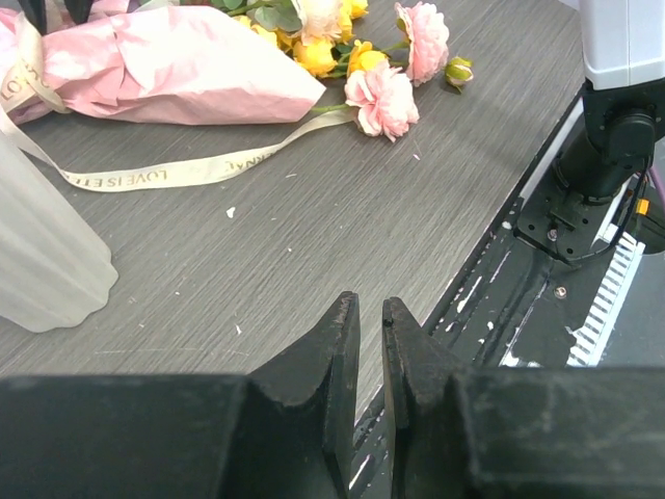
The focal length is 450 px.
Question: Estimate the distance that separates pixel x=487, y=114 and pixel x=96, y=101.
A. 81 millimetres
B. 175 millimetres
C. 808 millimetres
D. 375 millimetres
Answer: D

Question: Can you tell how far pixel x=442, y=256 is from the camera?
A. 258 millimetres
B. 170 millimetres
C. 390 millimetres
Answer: C

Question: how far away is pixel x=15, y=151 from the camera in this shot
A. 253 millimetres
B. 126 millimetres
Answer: A

